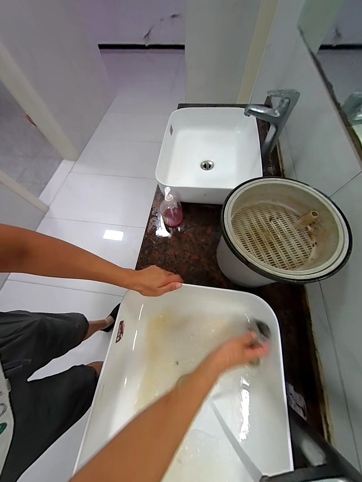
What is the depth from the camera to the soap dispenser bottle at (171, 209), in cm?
59.4
